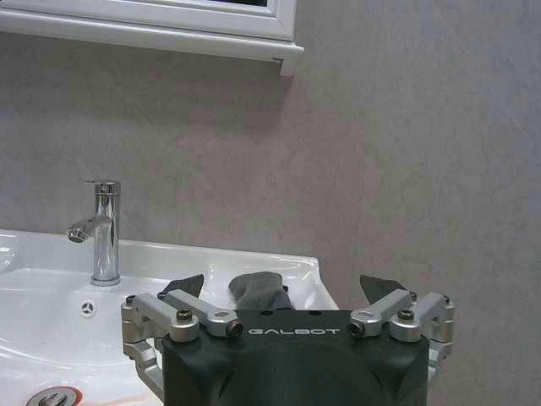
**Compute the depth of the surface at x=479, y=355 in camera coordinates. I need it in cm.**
Looks like 70.3 cm.

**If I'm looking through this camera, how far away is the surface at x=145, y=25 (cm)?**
It's roughly 52.8 cm from the lens.

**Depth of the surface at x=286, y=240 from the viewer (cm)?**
Roughly 67.5 cm.

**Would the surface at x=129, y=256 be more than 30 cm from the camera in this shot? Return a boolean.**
True

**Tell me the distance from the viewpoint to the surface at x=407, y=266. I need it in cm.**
The depth is 68.8 cm.

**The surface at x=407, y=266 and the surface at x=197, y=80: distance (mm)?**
It comes to 571 mm.

